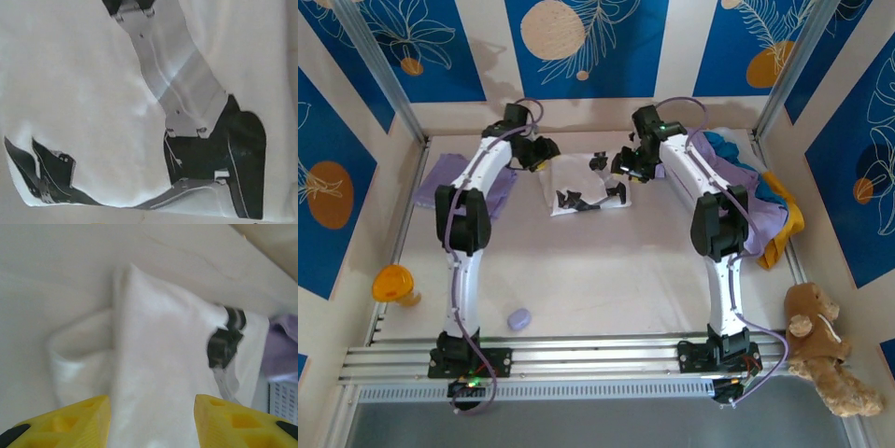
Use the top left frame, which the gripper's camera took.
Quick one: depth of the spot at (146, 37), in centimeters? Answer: 20.2
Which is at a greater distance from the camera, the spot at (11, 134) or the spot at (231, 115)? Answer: spot at (11, 134)
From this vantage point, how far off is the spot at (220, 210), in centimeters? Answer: 18.5
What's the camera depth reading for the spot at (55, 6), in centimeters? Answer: 24.0
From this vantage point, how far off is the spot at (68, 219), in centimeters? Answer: 30.1
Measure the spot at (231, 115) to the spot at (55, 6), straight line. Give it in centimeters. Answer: 15.7
